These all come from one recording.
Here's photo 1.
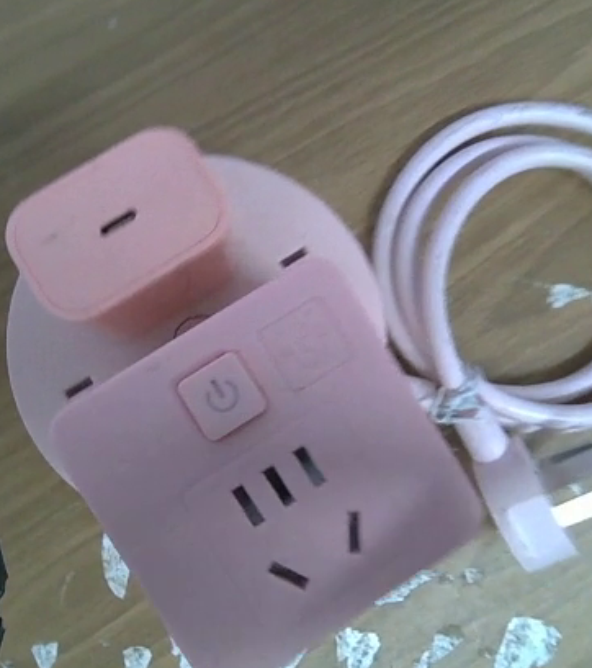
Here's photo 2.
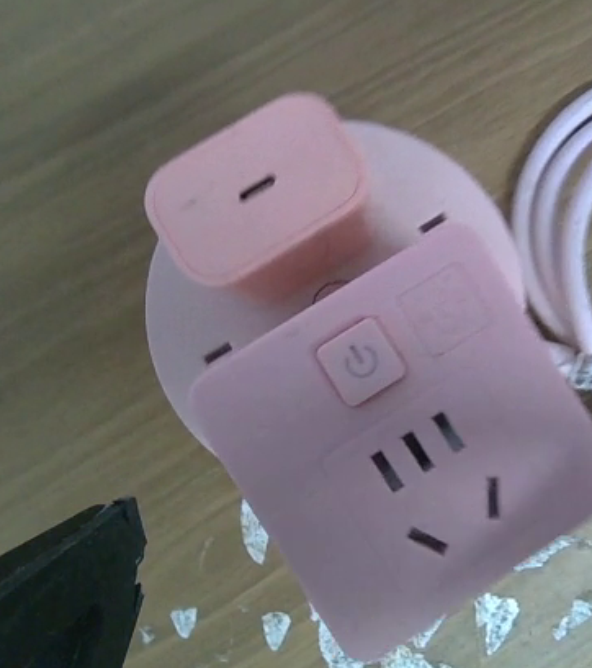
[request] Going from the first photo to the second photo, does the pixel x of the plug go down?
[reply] No
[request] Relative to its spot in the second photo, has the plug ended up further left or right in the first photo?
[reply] Left
